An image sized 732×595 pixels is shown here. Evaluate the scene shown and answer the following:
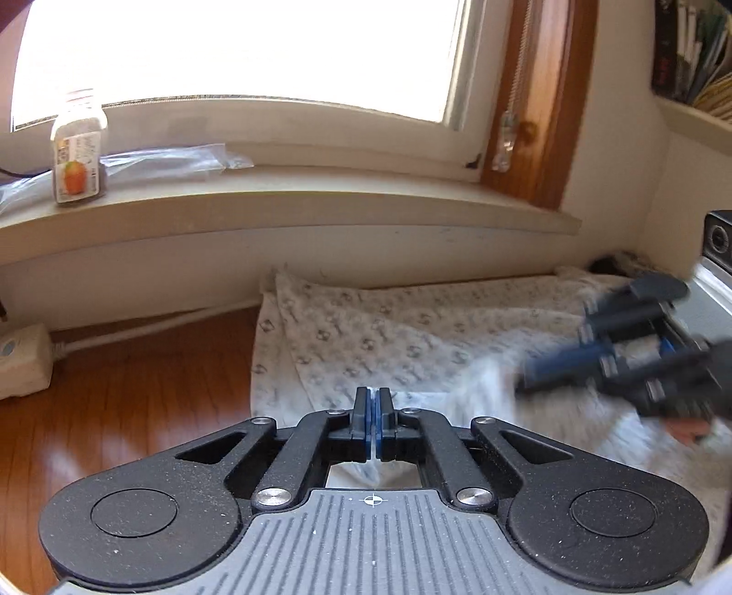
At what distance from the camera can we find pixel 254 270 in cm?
29.5

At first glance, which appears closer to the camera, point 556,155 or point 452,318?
point 452,318

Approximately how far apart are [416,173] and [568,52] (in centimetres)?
29.7

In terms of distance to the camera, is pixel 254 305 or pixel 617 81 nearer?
pixel 254 305

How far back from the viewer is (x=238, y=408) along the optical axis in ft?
0.676

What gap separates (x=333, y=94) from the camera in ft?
1.155

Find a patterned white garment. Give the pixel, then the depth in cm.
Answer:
(412, 339), 27.0 cm

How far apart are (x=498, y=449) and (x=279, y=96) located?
395 millimetres

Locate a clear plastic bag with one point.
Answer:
(174,158)

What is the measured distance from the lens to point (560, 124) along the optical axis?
36.8cm

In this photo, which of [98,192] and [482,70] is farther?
[482,70]

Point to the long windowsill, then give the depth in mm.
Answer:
[275,211], 238 mm

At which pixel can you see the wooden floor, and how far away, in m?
[128, 403], 0.184 m

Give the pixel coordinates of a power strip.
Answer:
[23,362]

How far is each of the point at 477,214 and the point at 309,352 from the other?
22.3 centimetres

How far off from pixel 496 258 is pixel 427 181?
145mm

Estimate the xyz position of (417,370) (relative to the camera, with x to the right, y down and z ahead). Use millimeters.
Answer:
(32, 42, 252)

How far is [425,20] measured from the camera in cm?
34.1

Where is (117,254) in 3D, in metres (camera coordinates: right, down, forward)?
(-0.205, -0.047, 0.218)

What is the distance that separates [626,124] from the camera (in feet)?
1.509

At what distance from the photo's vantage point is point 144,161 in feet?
0.714

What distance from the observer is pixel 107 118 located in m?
0.215

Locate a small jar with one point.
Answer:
(78, 151)
